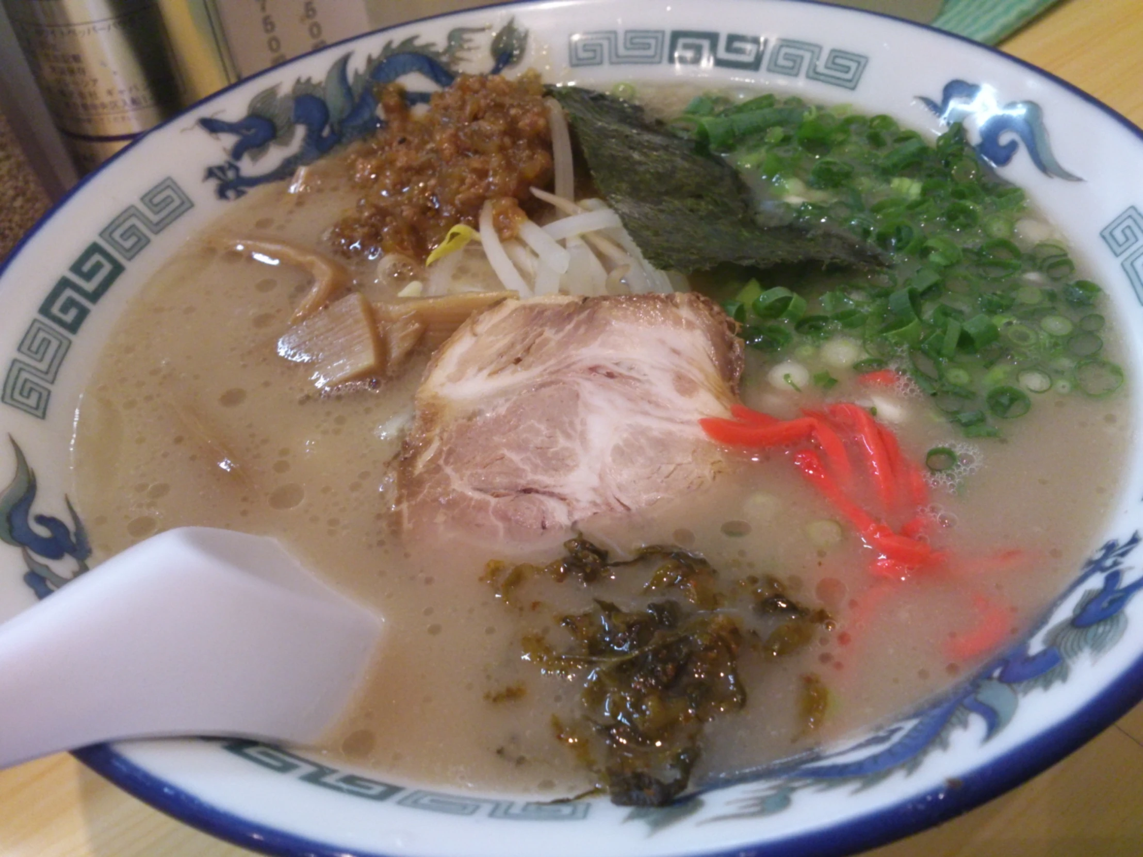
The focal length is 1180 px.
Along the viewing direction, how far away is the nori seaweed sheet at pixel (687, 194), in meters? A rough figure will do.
0.24m
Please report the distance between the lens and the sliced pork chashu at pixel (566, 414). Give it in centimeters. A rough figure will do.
20cm
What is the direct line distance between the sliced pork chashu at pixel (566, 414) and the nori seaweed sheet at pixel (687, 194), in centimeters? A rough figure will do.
7cm
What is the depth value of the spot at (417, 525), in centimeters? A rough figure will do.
19cm
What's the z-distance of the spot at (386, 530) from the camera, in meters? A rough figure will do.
0.19m
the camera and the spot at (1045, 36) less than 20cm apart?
no
